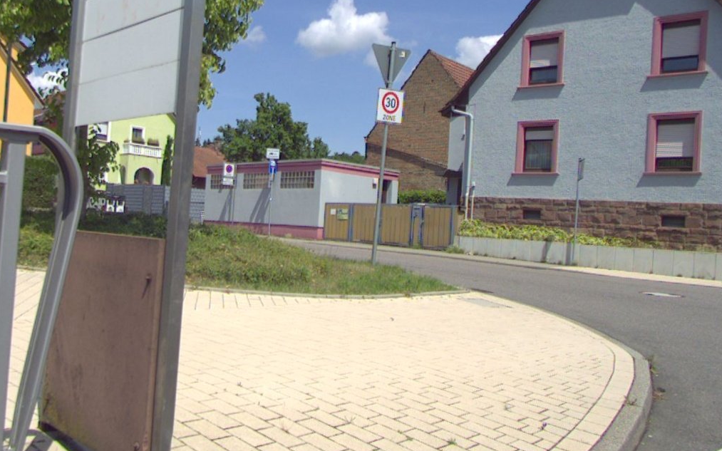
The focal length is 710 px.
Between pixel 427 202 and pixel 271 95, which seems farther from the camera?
pixel 271 95

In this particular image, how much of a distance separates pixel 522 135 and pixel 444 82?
536 inches

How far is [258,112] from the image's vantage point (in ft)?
179

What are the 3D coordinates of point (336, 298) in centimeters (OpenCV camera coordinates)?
(-36, 95, 960)

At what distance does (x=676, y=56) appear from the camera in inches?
1064

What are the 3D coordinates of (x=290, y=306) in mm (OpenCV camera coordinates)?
(-859, 928, 8503)

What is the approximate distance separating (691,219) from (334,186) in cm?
1319

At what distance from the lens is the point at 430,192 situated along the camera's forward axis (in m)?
36.1

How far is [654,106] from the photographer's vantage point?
2292 centimetres

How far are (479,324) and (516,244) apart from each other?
16037 millimetres

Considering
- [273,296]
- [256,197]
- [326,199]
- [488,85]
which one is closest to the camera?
[273,296]

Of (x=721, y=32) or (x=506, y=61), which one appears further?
(x=506, y=61)

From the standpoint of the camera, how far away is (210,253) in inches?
413

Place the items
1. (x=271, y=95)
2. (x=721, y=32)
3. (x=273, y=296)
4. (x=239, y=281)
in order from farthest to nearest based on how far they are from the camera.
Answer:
(x=271, y=95), (x=721, y=32), (x=239, y=281), (x=273, y=296)

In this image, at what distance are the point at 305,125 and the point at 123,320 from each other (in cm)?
4947

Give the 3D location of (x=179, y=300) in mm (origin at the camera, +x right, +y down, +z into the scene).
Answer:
(-2095, 842, 7964)

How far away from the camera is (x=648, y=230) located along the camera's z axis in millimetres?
22811

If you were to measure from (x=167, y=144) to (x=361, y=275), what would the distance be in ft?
142

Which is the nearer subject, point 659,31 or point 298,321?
point 298,321

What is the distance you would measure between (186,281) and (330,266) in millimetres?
2788

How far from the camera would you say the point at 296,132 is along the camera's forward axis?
56.4 m

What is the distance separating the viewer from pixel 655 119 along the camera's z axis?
2287 centimetres

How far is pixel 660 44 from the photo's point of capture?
2286cm
